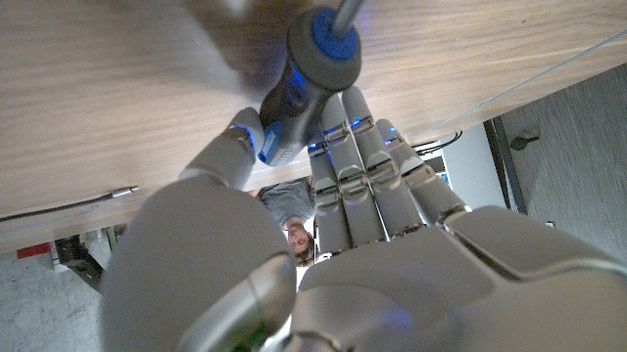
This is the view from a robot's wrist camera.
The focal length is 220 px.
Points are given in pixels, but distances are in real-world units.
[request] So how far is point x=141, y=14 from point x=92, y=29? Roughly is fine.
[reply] Estimated: 2 cm.
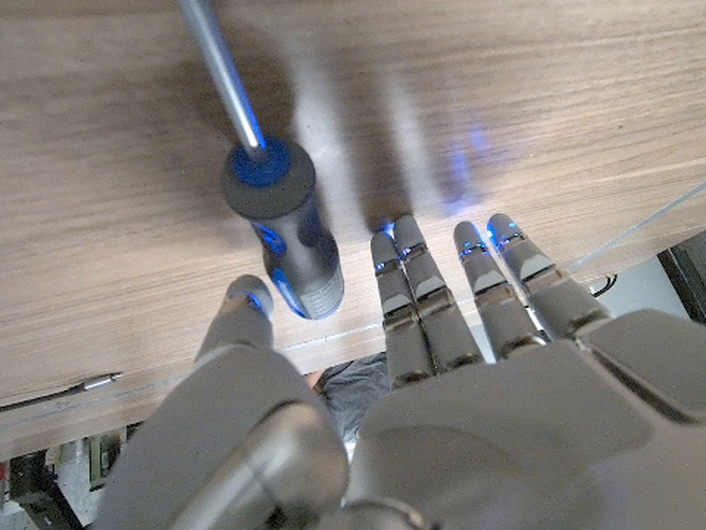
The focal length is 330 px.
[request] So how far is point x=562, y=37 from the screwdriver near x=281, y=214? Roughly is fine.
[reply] Estimated: 11 cm.
